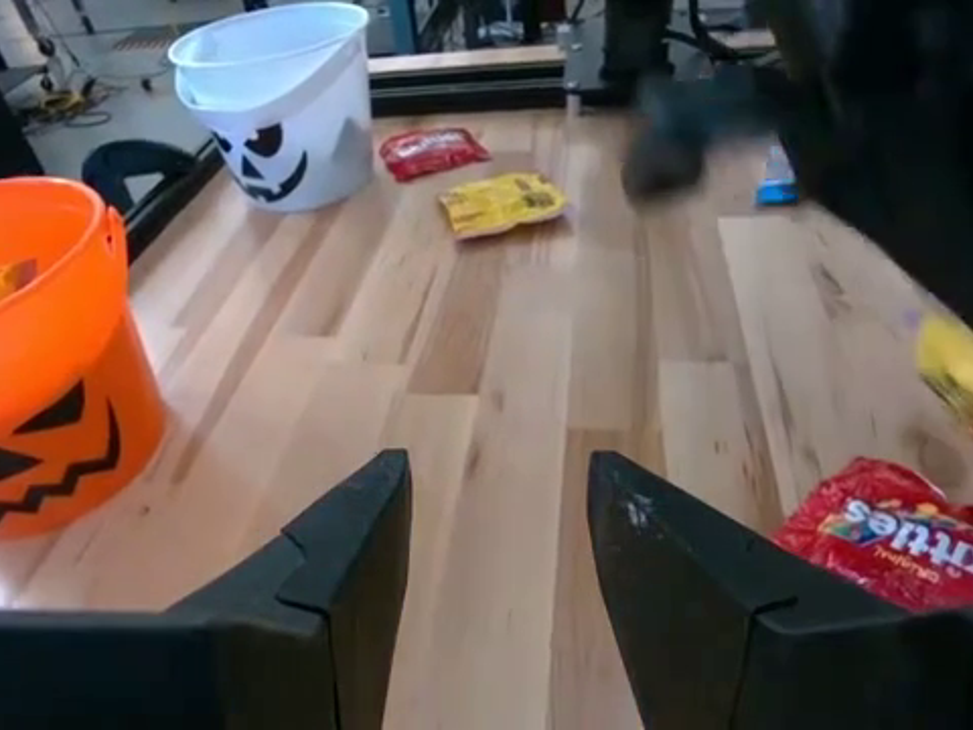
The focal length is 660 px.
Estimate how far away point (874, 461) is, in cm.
26.9
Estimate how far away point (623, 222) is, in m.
0.44
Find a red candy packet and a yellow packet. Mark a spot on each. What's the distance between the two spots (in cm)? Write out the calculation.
Red candy packet: at (935, 554), depth: about 22.5 cm
Yellow packet: at (507, 201), depth: about 45.9 cm
Gap in the image plane: about 22.2 cm
Depth gap = 45.9 - 22.5 = 23.4 cm
Distance = sqrt(gap in the image plane^2 + depth gap^2) = sqrt(22.2^2 + 23.4^2) = 32.3 cm
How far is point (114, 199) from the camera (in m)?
0.56
